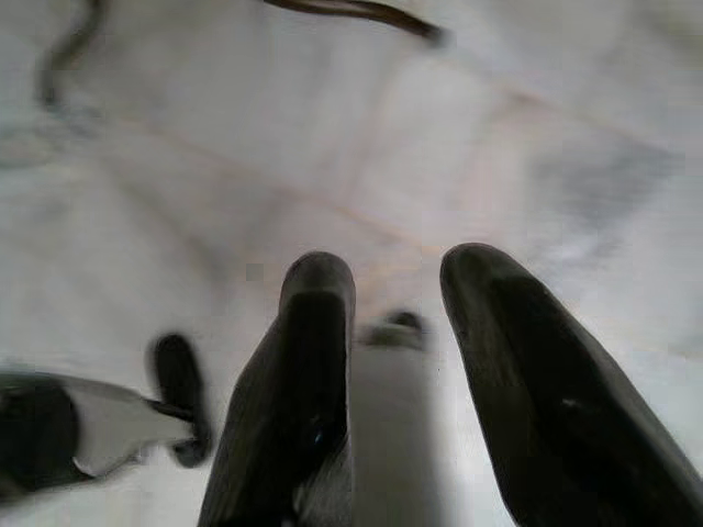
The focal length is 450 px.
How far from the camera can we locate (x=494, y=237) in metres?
0.601

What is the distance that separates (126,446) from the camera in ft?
1.316

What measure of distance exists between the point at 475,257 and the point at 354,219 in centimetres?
53.9

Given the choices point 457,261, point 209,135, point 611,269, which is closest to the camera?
point 457,261

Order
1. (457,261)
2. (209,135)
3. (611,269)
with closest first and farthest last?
1. (457,261)
2. (611,269)
3. (209,135)

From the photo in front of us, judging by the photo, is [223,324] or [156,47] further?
[156,47]

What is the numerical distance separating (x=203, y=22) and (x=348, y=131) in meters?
0.399

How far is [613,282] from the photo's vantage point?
0.581 meters

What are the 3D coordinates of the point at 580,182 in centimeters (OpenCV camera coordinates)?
(30.3, -10.0, 59.0)

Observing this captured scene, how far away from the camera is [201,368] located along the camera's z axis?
0.636 metres

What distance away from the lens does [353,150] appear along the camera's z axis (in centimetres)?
64.0

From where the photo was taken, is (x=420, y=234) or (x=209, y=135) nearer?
(x=420, y=234)

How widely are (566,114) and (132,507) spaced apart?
2.682 feet

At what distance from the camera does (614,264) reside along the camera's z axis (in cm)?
58.1

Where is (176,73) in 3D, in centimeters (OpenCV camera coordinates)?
(-31.9, -33.6, 80.6)

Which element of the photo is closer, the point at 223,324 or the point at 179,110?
the point at 223,324

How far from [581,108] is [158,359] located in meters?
0.680

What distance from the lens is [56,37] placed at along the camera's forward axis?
0.820 metres

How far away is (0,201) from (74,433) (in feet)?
2.110

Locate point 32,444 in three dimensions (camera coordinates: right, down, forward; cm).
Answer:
(-22.7, 13.3, 31.6)

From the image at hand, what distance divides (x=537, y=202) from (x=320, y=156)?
1.019 ft

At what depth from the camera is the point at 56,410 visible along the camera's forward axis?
0.334 meters

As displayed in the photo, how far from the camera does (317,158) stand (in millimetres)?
656
